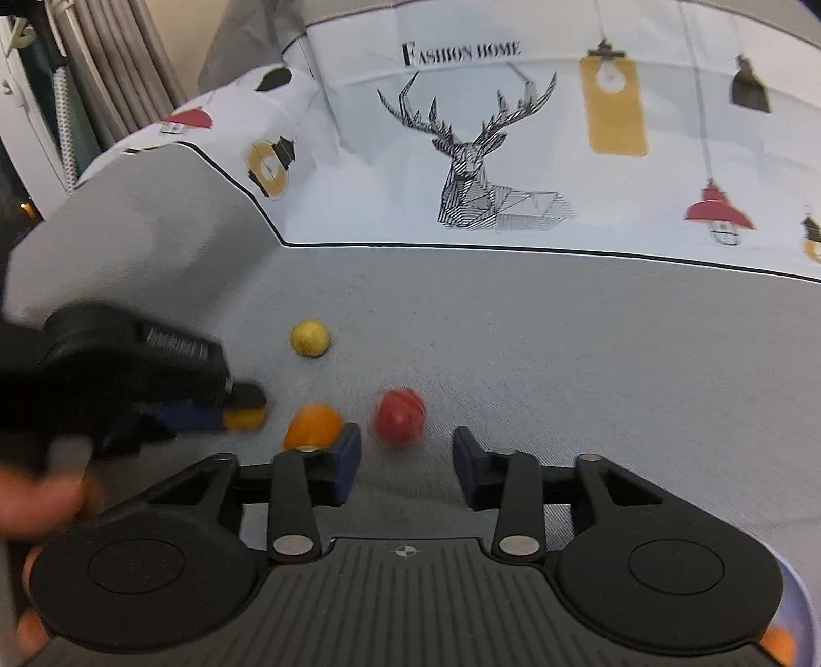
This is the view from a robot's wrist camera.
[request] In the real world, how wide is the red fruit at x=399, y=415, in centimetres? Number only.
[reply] 2.8
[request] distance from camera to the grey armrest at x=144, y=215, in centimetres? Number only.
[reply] 23.4
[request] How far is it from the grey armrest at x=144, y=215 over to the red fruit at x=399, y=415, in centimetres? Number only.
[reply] 24.1
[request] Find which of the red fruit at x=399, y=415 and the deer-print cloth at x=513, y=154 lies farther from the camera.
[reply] deer-print cloth
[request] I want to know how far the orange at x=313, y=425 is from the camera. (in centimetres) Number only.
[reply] 19.6
